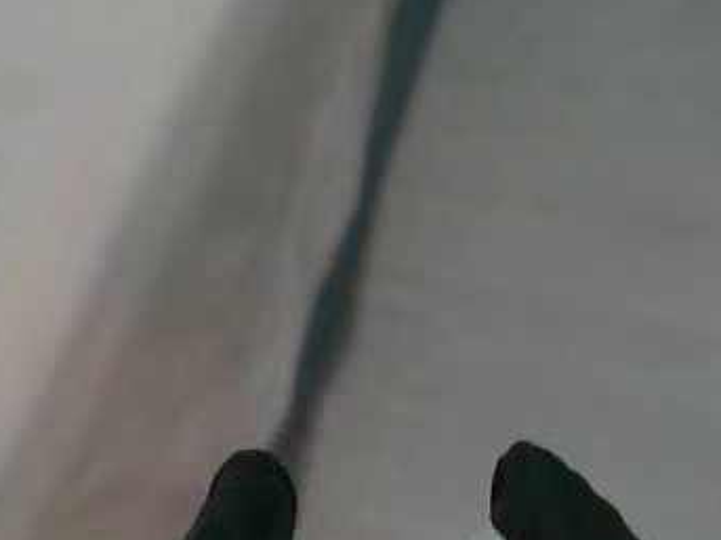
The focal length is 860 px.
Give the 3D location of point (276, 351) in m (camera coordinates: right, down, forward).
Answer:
(-0.056, 0.055, 0.569)

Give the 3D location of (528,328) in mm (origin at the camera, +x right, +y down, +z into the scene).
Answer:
(172, 62, 891)

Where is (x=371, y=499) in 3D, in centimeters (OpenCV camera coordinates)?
(1.0, 22.4, 82.3)

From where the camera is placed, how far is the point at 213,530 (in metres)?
0.08

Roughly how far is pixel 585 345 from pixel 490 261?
136 mm

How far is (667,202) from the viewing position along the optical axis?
3.116 feet

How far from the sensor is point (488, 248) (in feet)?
3.10

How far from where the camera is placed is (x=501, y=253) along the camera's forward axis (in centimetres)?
93.9

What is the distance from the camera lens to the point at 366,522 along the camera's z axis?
814 mm

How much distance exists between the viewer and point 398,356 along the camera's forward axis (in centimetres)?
89.1

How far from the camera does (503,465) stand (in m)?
0.11

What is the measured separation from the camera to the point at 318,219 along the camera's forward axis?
628mm

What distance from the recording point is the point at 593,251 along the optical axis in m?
0.93
